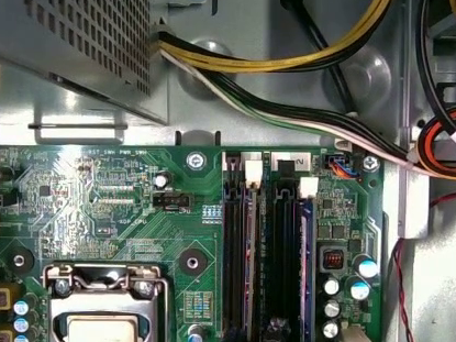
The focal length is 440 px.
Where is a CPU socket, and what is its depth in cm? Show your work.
Position in the image: (109, 308)
Endpoints: (48, 339), (167, 331)
Apparent span = sqrt((167 - 48)^2 + (339 - 331)^2) = 119 px
True span ≈ 5.0 cm
Distance from the camera = focal length * true span / apparent span = 440 * 5.0 / 119 = 18.5 cm
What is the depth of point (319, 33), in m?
0.188
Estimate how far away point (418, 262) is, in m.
0.198
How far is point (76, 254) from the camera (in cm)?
18.6
